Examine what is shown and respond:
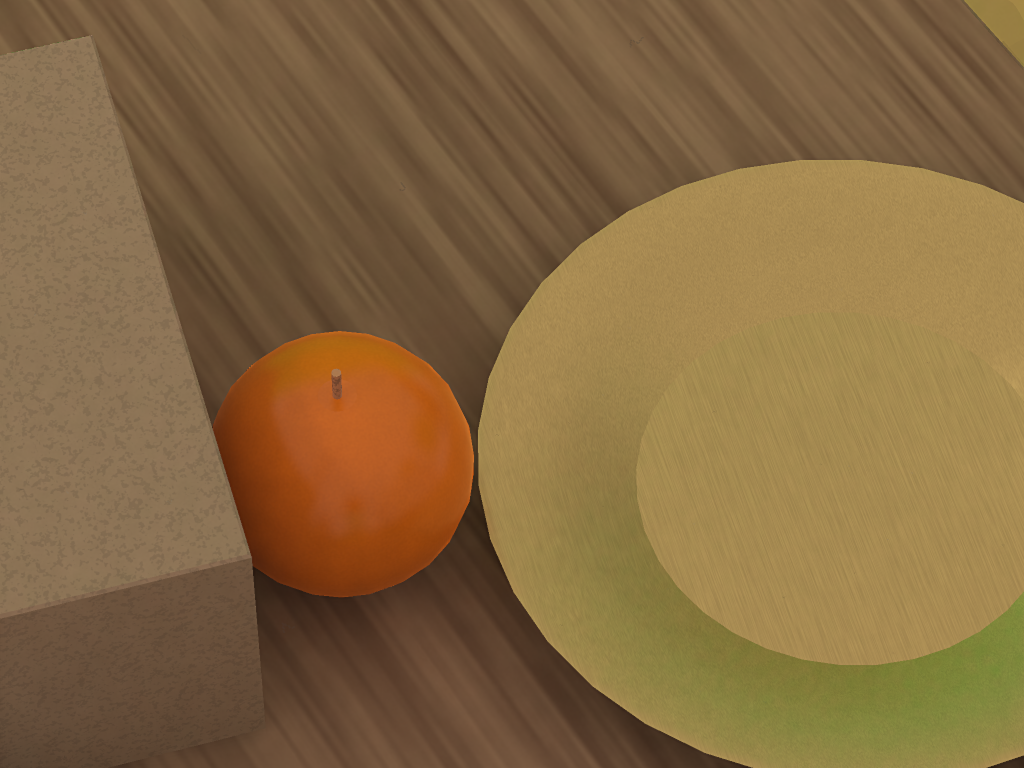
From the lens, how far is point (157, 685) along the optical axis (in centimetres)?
104.6

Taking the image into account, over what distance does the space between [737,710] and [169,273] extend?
0.214 m

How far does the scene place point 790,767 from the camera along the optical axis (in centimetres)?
105.5

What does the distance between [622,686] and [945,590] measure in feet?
0.313

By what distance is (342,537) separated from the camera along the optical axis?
3.472 ft

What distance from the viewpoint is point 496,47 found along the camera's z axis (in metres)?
1.209

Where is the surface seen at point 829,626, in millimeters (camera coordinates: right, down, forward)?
(84, 64, 1094)

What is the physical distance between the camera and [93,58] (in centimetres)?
109.7

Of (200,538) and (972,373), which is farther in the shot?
(972,373)

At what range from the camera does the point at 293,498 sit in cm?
105.6

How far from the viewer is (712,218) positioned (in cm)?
115.6

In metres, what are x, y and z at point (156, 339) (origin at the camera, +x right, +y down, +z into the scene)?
(-0.090, -0.011, 1.045)

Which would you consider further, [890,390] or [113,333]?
[890,390]

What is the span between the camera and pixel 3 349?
3.423 ft

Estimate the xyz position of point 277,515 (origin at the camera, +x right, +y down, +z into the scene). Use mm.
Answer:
(-60, 34, 1059)

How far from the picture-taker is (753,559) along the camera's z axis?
110.6 cm

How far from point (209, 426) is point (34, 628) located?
0.223 feet

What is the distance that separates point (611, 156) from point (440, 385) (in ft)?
0.443

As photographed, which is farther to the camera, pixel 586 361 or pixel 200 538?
pixel 586 361

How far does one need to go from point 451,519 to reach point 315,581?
39mm
